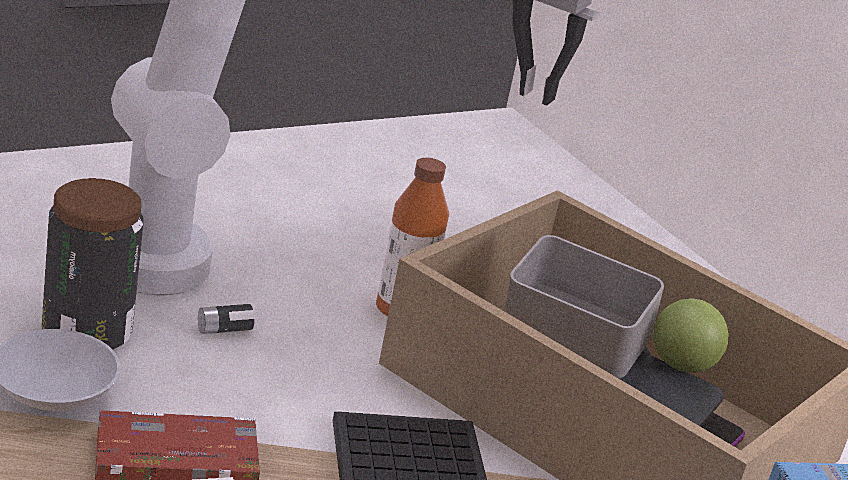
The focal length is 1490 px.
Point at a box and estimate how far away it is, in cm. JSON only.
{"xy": [175, 447], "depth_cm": 125.3}
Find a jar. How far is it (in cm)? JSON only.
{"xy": [93, 259], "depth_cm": 133.0}
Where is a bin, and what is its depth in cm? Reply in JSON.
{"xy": [589, 292], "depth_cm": 147.4}
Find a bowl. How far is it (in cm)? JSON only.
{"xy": [57, 368], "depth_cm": 134.8}
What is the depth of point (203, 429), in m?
1.281
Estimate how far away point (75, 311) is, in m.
1.356
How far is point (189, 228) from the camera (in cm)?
150.6
